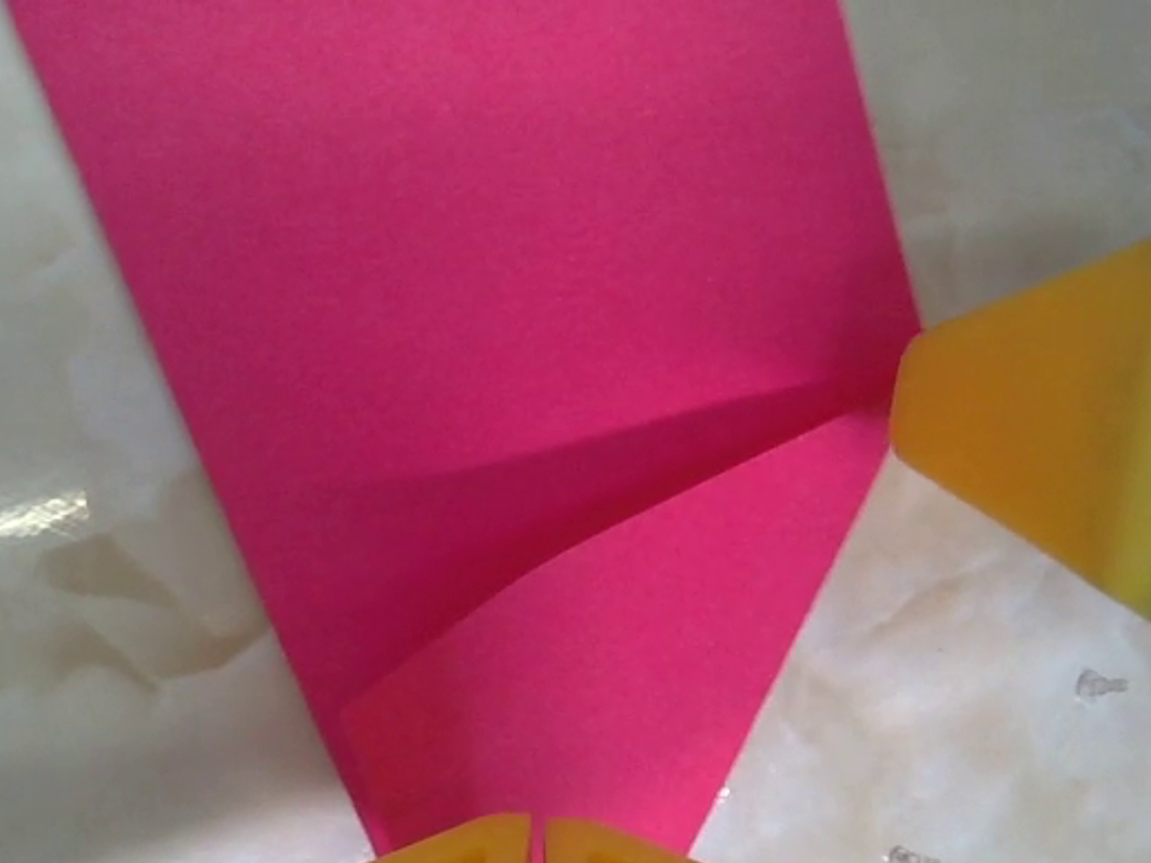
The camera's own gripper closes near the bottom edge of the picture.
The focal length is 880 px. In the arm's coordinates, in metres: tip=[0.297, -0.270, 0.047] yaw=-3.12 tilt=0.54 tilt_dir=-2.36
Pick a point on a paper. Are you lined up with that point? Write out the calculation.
Paper: at (506, 331)
Going straight down, the gripper lands at: (446, 760)
Gap right in the picture ~ 0.009 m
Gap up in the picture ~ 0.060 m
Picture right, in the arm's axes = (cos(yaw), sin(yaw)) = (cos(-3.12), sin(-3.12)) = (-1.000, -0.022)
Picture up, in the arm's axes = (-sin(yaw), cos(yaw)) = (0.022, -1.000)
Move = gap right * picture right + gap up * picture up = 0.009 * (-1.000, -0.022) + 0.060 * (0.022, -1.000) = (-0.008, -0.060) m
Goal = tip + move = (0.297, -0.270) + (-0.008, -0.060) = (0.289, -0.330) m
Length of the move = sqrt((-0.008)**2 + (-0.060)**2) = 0.061 m
Lined up (within 0.02 m)? 0.061 >= 0.02, so no
